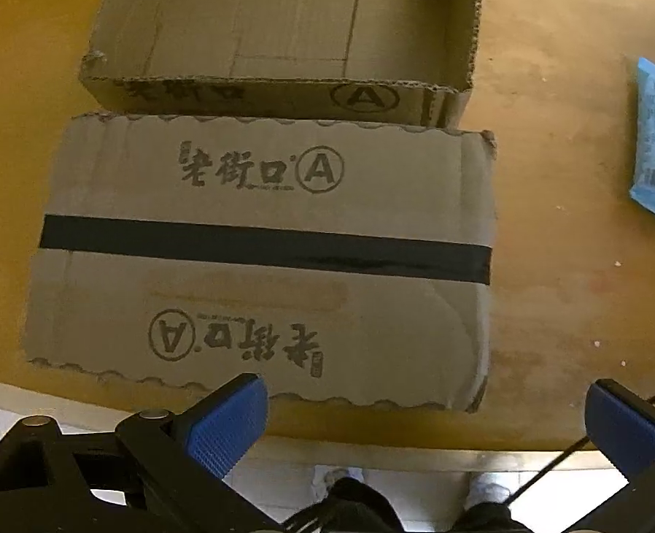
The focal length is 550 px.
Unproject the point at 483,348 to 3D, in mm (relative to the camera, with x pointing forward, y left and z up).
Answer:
(227, -67, -36)

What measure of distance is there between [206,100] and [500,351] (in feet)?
0.74

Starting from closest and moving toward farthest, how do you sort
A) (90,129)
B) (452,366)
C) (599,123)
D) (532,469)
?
(452,366) → (90,129) → (532,469) → (599,123)

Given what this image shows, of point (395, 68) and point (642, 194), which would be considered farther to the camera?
point (395, 68)

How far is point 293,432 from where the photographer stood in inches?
12.11

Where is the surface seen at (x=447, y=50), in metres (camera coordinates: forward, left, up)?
(0.337, -0.076, 0.145)

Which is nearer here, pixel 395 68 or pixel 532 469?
pixel 532 469

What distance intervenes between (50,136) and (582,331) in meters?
0.39

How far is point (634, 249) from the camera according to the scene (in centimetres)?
31.3

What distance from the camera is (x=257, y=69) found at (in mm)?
351

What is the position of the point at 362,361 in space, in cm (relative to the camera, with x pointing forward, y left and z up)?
(23.0, -1.4, -4.1)

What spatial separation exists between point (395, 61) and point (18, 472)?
329 mm

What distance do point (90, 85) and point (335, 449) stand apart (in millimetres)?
257

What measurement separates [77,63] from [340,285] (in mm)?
295

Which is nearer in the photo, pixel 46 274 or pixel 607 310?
pixel 46 274

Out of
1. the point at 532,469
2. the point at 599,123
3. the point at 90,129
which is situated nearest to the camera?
the point at 90,129

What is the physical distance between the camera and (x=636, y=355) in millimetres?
299

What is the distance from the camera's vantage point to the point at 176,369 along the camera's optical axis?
23.4cm

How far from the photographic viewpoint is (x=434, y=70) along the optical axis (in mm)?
340

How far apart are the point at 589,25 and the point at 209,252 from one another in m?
0.32

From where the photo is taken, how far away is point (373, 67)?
0.34m

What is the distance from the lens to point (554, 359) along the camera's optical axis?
30.4 cm

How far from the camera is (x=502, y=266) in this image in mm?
318
